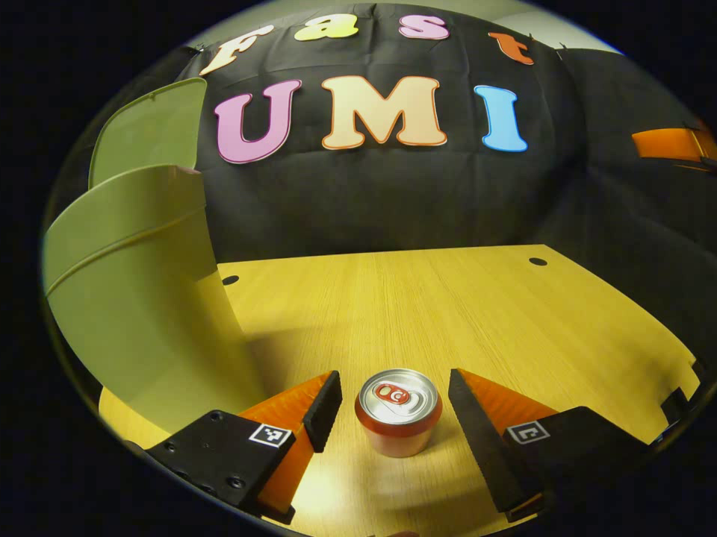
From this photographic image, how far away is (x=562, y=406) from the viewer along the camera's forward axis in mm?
155

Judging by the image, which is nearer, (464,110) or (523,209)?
(464,110)

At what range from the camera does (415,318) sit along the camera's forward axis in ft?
1.200

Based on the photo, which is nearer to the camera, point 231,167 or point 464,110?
point 464,110

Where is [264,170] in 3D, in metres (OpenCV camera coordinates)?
(-0.273, -0.308, 0.576)

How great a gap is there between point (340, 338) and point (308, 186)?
462mm

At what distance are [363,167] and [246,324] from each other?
495 mm

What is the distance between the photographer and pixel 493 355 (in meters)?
0.264

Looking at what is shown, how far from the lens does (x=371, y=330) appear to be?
0.350m

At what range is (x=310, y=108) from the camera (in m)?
0.495

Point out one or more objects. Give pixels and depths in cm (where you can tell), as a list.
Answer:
- pop can [399,410]: 12.0 cm
- wooden table [455,306]: 38.7 cm
- green garbage bin [141,297]

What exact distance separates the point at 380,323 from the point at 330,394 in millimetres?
249

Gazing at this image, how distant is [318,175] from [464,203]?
406 mm

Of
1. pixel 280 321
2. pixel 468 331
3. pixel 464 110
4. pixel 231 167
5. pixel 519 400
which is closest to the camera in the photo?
pixel 519 400

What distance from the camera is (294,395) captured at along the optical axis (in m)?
0.108

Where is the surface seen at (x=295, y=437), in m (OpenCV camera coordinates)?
(-0.029, 0.075, 0.068)

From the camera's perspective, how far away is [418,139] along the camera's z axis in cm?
51.3

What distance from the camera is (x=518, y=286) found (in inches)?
16.52
